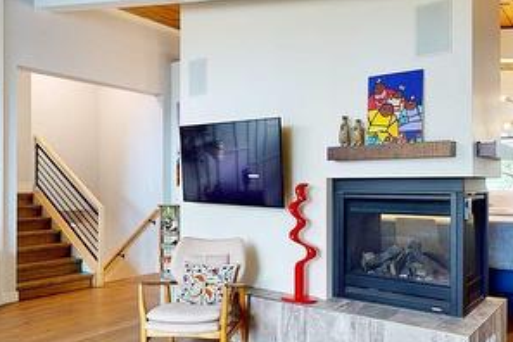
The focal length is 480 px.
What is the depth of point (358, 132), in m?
3.633
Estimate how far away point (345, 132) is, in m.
3.660
